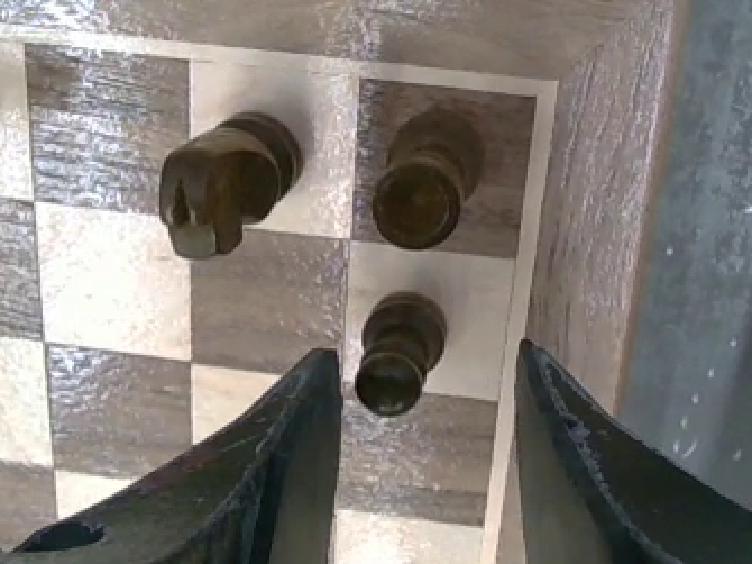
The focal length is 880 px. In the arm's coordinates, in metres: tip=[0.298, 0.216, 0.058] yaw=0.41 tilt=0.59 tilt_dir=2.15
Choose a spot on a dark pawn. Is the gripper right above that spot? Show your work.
Dark pawn: pixel (402, 333)
Spot straight below the gripper: (429, 365)
Offset right in the image ~ -0.005 m
Offset up in the image ~ 0.003 m
Image right, in the arm's axes = (cos(yaw), sin(yaw)) = (cos(0.41), sin(0.41)) = (0.917, 0.399)
Image up, in the arm's axes = (-sin(yaw), cos(yaw)) = (-0.399, 0.917)
Move = offset right * image right + offset up * image up = -0.005 * (0.917, 0.399) + 0.003 * (-0.399, 0.917) = (-0.006, 0.001) m
Goal = tip + move = (0.298, 0.216) + (-0.006, 0.001) = (0.292, 0.217) m
Length of the move = sqrt((-0.006)**2 + 0.001**2) = 0.006 m
Lined up (within 0.02 m)? 0.006 < 0.02, so yes
